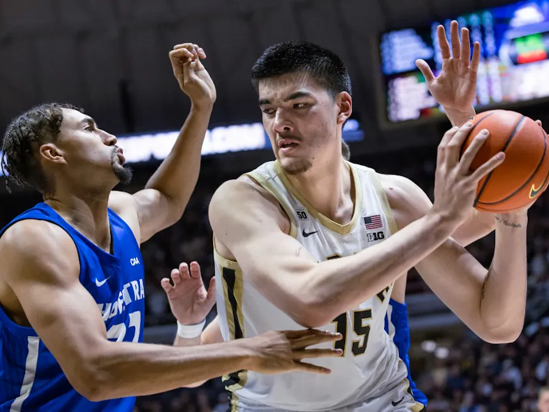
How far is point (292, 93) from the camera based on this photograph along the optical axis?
3.06 meters

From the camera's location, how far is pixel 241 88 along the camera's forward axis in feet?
57.7

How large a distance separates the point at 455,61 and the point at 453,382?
999 cm

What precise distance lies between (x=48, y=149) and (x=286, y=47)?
4.27 feet

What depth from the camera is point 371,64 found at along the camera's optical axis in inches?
658

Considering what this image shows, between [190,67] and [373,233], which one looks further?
[190,67]

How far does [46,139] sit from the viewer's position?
3.48 metres

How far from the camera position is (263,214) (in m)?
2.90

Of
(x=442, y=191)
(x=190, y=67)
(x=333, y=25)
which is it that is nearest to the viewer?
(x=442, y=191)

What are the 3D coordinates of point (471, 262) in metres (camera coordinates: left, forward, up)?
(-0.91, 3.15, -0.26)

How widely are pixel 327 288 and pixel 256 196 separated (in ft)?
2.35

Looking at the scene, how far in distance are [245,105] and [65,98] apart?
4642mm

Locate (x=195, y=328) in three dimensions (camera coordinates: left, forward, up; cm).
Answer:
(47, 413, -74)

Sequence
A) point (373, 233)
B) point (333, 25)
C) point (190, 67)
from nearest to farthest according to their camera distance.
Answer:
point (373, 233)
point (190, 67)
point (333, 25)

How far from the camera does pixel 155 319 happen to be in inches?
583

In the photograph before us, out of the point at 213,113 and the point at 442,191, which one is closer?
the point at 442,191

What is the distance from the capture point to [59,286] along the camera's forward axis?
9.42 ft

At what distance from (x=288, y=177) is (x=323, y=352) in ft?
3.15

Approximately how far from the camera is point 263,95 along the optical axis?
313 cm

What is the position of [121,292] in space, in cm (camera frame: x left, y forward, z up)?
(76, 337, -43)

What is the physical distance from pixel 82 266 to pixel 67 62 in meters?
15.3

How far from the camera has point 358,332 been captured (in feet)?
10.1

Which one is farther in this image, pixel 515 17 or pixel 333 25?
pixel 333 25
